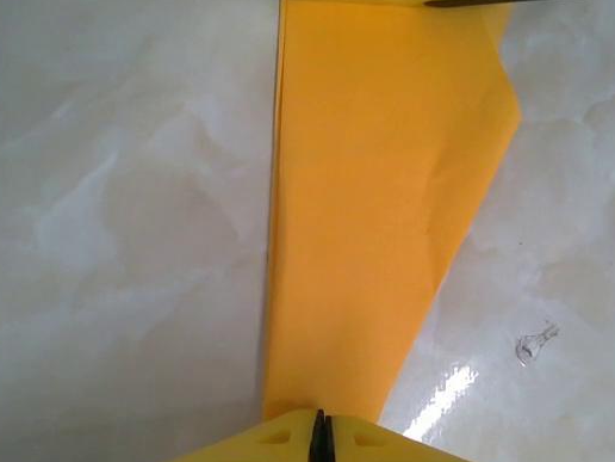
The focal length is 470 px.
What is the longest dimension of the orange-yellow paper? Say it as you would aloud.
Nine centimetres
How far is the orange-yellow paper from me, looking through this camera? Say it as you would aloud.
Eleven centimetres
